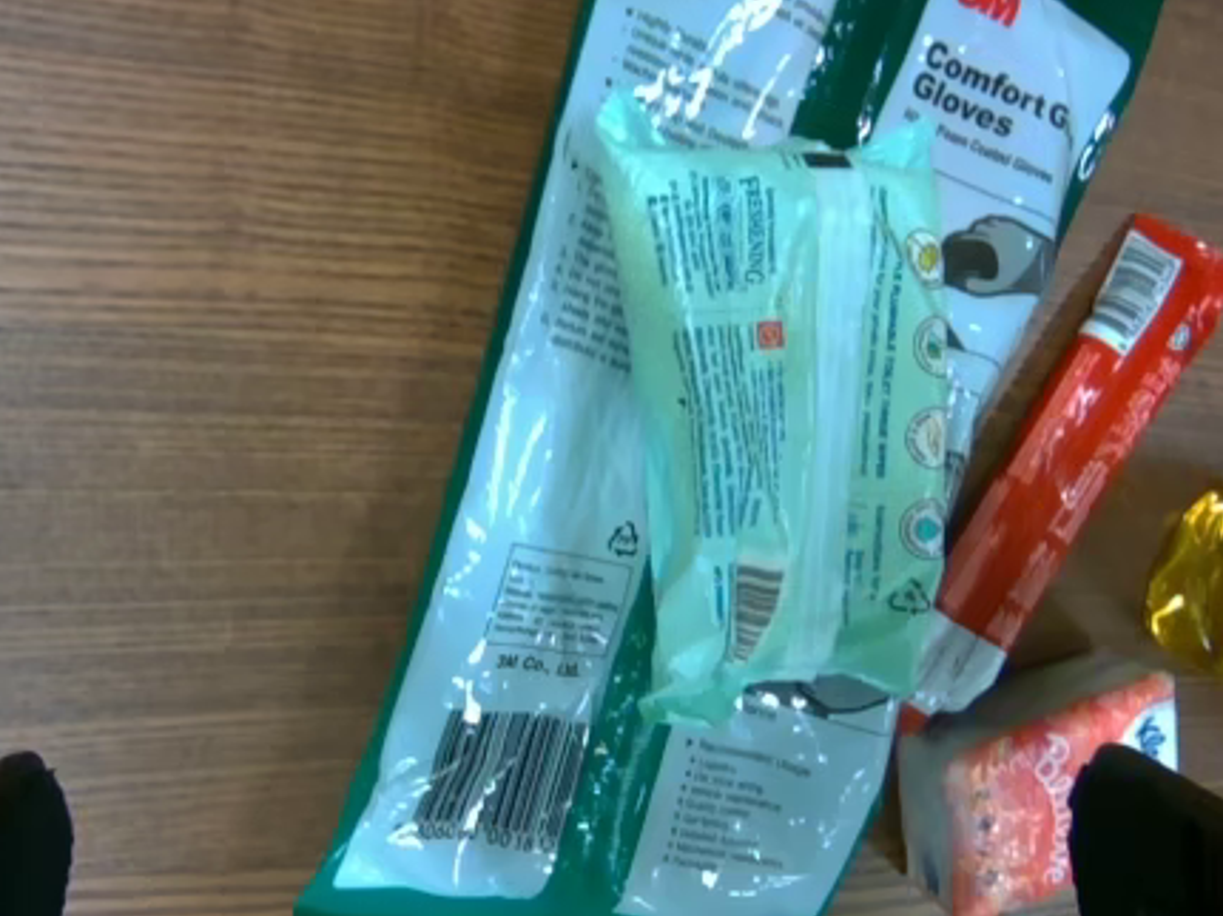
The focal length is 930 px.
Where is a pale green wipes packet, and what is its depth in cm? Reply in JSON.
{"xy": [775, 243], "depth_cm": 17.8}
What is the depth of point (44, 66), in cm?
17.6
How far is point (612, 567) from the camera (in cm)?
20.5
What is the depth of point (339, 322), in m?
0.197
